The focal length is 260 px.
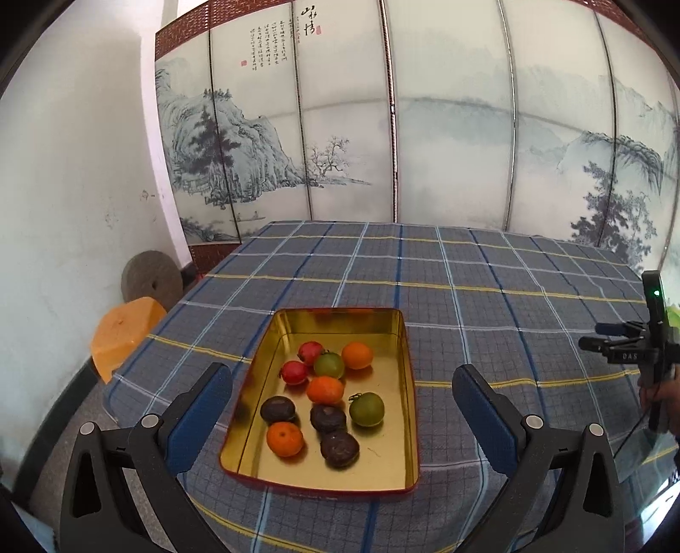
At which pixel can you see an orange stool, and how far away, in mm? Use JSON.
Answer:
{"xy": [125, 331], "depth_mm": 644}

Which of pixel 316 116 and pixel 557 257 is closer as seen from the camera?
pixel 557 257

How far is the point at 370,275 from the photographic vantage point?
0.516 metres

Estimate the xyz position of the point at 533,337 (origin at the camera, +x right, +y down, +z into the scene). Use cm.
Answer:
(30.5, 7.9, 32.7)

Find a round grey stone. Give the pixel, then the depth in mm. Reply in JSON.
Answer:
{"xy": [151, 280], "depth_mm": 1331}

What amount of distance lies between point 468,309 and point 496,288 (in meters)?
0.104

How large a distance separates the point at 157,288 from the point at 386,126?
1.581m

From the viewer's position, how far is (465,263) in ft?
1.739

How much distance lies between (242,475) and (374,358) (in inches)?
8.69

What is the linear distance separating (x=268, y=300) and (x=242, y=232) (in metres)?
1.181

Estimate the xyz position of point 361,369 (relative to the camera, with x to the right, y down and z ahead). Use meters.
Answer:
(0.026, 0.105, 0.322)

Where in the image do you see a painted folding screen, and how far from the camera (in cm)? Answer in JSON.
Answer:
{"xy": [382, 140], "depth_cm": 91.6}

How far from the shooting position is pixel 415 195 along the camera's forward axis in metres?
0.989

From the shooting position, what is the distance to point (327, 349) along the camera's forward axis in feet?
1.168

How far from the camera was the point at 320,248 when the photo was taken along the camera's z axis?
2.094ft

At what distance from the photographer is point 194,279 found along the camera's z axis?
5.695 ft

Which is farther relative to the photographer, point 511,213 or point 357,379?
point 511,213

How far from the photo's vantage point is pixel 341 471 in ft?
0.696

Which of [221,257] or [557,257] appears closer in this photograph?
[557,257]

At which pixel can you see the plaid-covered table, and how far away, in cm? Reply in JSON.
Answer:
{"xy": [489, 289], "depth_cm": 44.4}

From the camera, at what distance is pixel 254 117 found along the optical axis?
1.085m
